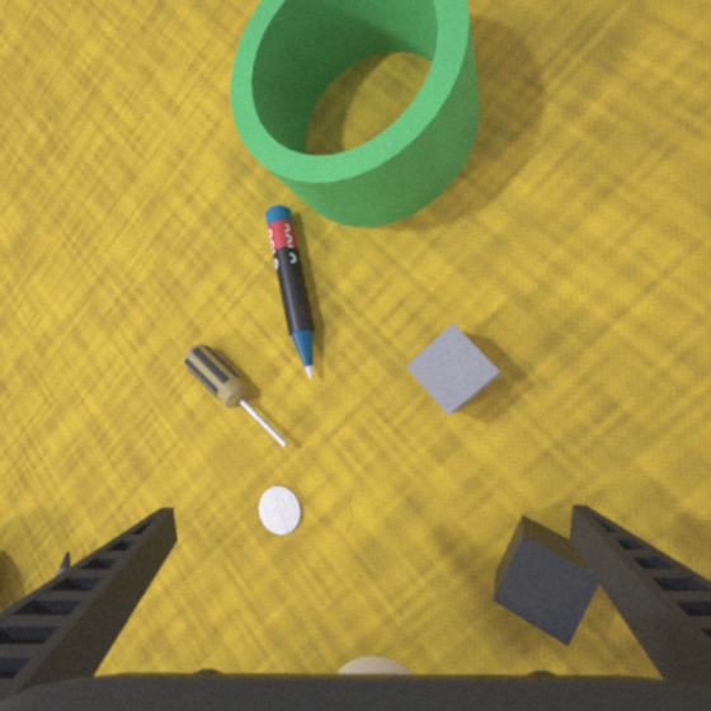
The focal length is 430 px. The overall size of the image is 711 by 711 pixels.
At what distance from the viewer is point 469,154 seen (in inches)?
7.42

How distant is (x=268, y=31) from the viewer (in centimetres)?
17.4

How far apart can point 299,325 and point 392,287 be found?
47 millimetres

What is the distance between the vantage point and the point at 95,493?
253 millimetres

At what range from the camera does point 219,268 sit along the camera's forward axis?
233 millimetres

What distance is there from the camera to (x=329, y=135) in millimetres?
214

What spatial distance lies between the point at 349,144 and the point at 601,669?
0.246m

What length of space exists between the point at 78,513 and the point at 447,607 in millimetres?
221

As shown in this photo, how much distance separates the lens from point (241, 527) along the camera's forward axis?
0.710 feet

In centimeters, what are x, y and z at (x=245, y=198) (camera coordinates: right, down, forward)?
(-5.9, -8.5, 22.9)

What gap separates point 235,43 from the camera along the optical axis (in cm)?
23.9

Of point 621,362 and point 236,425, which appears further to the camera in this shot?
point 236,425

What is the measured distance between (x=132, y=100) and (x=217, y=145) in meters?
0.078

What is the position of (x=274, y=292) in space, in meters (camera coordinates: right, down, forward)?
(-0.042, -0.032, 0.219)

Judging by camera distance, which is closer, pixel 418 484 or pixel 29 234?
pixel 418 484

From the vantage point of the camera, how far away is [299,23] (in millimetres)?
181

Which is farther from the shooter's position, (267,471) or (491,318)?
(267,471)
